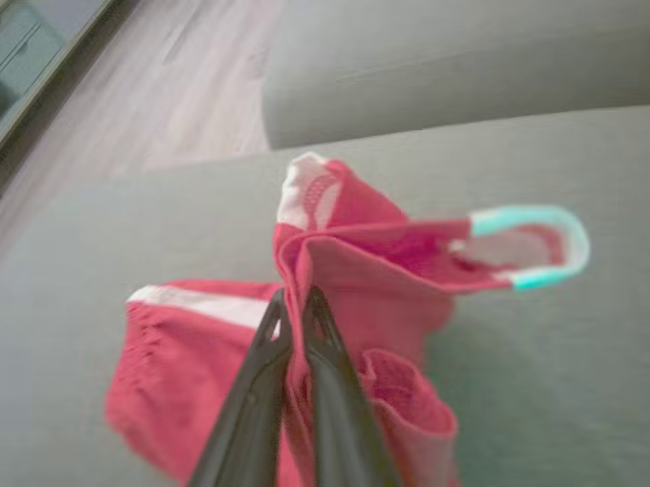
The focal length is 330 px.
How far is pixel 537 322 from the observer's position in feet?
0.616

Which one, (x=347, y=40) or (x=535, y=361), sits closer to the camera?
(x=535, y=361)

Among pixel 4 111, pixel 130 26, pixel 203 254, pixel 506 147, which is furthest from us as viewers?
pixel 130 26

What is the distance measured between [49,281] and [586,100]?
662 millimetres

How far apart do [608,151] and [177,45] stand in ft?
6.314

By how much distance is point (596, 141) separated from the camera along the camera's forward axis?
24.2 cm

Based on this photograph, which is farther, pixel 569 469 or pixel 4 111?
pixel 4 111

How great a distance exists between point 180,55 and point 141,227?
1565 millimetres

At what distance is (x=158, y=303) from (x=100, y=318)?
0.507 ft

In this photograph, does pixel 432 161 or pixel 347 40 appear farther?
pixel 347 40

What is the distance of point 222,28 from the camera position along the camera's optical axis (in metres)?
1.538

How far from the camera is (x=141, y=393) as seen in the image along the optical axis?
185 mm

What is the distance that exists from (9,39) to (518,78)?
2.367 metres

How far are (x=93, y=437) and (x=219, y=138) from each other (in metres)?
1.010

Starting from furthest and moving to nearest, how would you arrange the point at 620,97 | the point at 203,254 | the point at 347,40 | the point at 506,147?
the point at 347,40 > the point at 620,97 > the point at 203,254 > the point at 506,147

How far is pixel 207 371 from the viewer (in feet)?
0.623

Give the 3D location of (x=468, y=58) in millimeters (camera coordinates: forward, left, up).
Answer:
(409, -163, 210)

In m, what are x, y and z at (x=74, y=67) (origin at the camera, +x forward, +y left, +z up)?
(2.154, 1.687, 1.196)

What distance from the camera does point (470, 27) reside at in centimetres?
40.5

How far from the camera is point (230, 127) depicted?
3.650ft

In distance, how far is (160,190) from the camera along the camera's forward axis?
39.0 cm

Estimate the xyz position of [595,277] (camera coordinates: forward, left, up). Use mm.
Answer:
(192, -148, -19)

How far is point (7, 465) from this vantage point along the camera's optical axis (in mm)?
262
